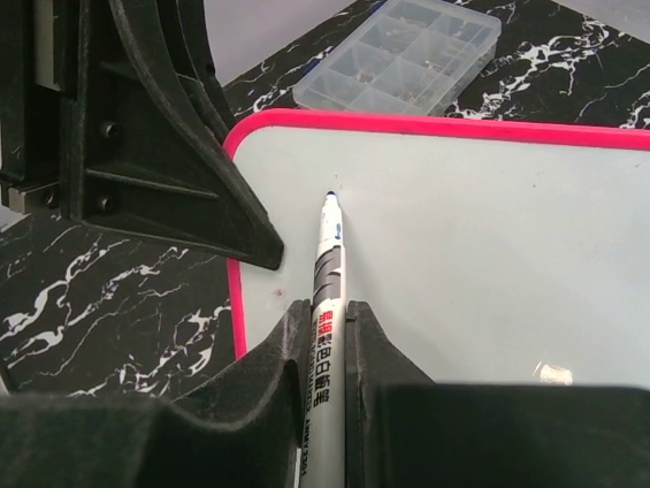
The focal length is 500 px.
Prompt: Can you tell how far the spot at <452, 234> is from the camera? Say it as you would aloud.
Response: Seventeen centimetres.

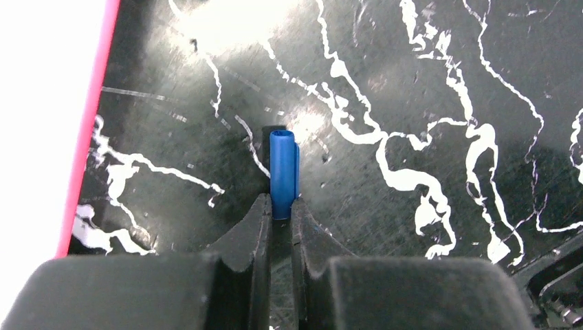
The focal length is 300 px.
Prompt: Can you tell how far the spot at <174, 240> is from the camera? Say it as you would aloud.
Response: Fifteen centimetres.

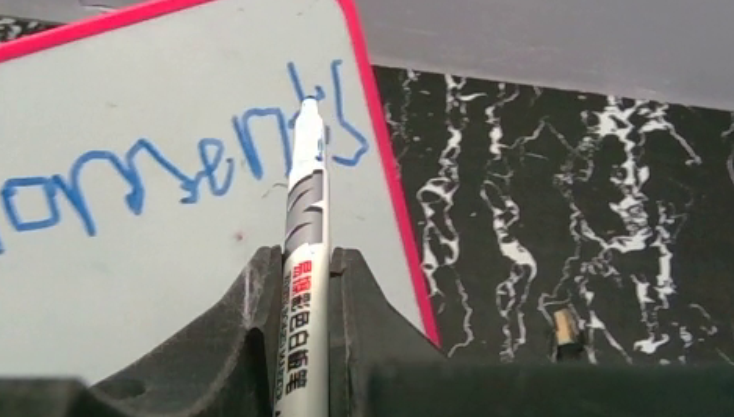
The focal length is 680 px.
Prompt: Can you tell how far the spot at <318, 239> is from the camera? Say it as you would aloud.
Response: Fifteen centimetres.

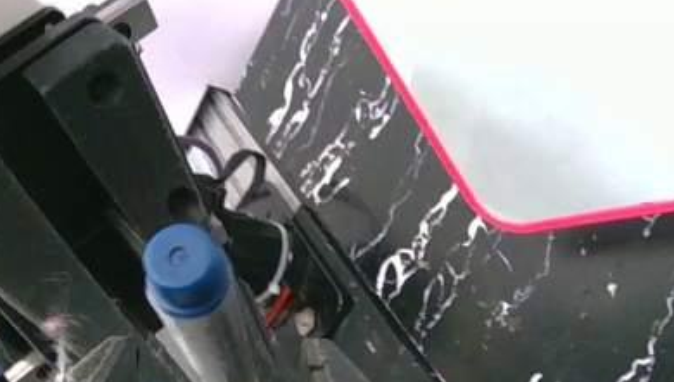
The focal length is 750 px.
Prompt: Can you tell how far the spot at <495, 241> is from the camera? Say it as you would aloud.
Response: Forty-one centimetres.

